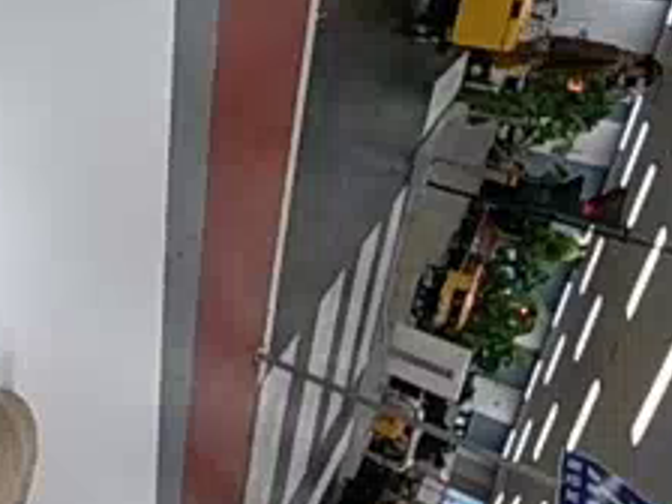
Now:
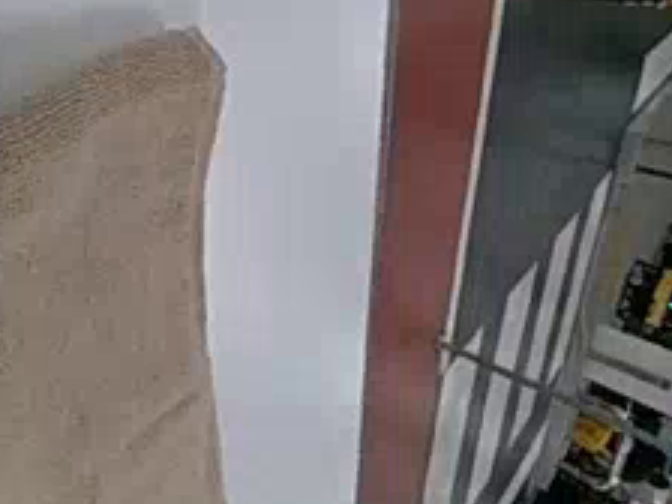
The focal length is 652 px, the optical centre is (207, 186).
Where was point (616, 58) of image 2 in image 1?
[409, 82]
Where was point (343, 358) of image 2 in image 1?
[135, 438]
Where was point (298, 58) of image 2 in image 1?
[70, 151]
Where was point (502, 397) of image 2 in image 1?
[314, 404]
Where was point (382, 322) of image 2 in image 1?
[202, 339]
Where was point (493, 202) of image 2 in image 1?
[305, 218]
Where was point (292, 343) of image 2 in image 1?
[75, 438]
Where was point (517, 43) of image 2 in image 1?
[326, 71]
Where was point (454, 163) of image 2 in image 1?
[270, 183]
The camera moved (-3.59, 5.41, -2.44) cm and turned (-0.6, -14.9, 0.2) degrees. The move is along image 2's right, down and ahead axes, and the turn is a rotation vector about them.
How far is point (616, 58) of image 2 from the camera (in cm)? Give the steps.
In image 1: (409, 82)
Lens distortion: small
Without the rotation = (409, 82) rotated by (0.6, 14.9, -0.2) degrees = (616, 60)
Disparity in y = 60 - 58 = 2 px, too small to triangulate
Estimated depth ≈ 481.3 cm
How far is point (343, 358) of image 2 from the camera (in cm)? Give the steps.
In image 1: (135, 438)
Lens distortion: small
Without the rotation = (135, 438) rotated by (0.6, 14.9, -0.2) degrees = (306, 431)
Disparity in y = 431 - 358 = 73 px
Pixels from centre = 431 - 186 = 245 px
Depth = (focal length * move down - pixels from centre * move ahead) / disparity = (652 * 5.41 - 245 * (-2.44)) / 73 = (3527.32 - (-597.8)) / 73 = 4125.12 / 73 = 56.5 cm
